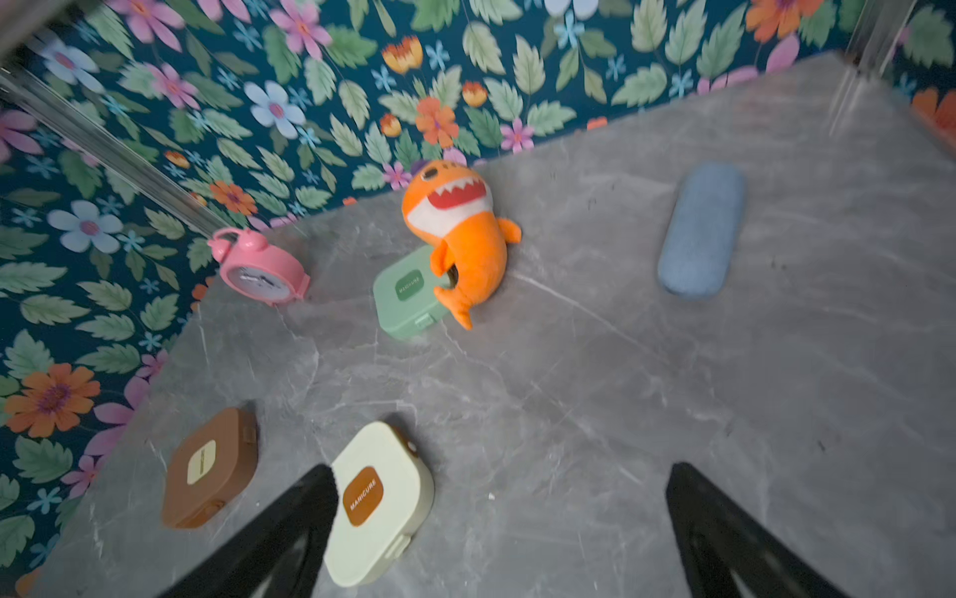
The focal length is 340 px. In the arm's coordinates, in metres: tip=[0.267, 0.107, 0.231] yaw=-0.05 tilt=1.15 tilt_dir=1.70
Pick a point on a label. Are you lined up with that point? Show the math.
Label: at (363, 495)
Going straight down, the gripper lands at: (594, 539)
Error right in the image ≈ -0.208 m
Error up in the image ≈ 0.035 m
Image right, in the arm's axes = (cos(yaw), sin(yaw)) = (cos(-0.05), sin(-0.05)) = (0.999, -0.050)
Image up, in the arm's axes = (-sin(yaw), cos(yaw)) = (0.050, 0.999)
Move = error right × image right + error up × image up = -0.208 × (0.999, -0.050) + 0.035 × (0.050, 0.999) = (-0.206, 0.045) m
Target = tip + move = (0.267, 0.107) + (-0.206, 0.045) = (0.061, 0.152) m
Length of the move = √((-0.206)² + 0.045²) = 0.211 m
Lined up (within 0.02 m)? 0.211 ≥ 0.02, so no
